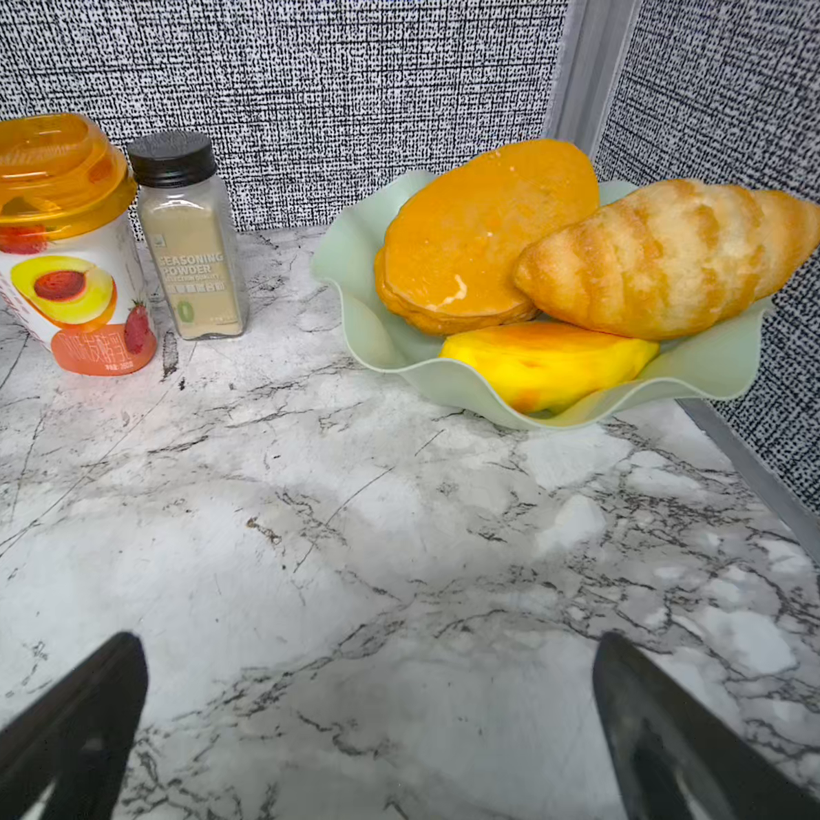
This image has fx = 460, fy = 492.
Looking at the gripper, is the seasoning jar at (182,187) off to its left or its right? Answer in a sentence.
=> In this image, the seasoning jar at (182,187) sits on the gripper's left.
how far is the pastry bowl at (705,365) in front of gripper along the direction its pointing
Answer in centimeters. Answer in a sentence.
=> Looking down the gripper's axis, the fingertips are behind the pastry bowl at (705,365) by 12.9 centimeters.
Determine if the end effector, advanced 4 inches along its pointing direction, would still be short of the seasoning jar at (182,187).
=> Yes.
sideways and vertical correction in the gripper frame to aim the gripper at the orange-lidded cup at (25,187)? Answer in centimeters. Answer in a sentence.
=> Aligning the claw with the orange-lidded cup at (25,187) in the end effector's frame takes 15.7 centimeters to the left and 7.5 centimeters up.
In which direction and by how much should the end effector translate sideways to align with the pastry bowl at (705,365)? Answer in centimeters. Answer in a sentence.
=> The left/right displacement of the pastry bowl at (705,365) relative to the tool tip is 14.8 centimeters to the right.
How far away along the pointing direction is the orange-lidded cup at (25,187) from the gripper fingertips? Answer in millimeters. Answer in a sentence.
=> Projected onto the approach axis, the distance from the fingertips to the orange-lidded cup at (25,187) comes to 162 millimeters.
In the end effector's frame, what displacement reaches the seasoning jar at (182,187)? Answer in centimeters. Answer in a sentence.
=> In the gripper's frame, the offset from the fingertips to the seasoning jar at (182,187) is 10.2 centimeters to the left, 7.3 centimeters up and 20.3 centimeters forward.
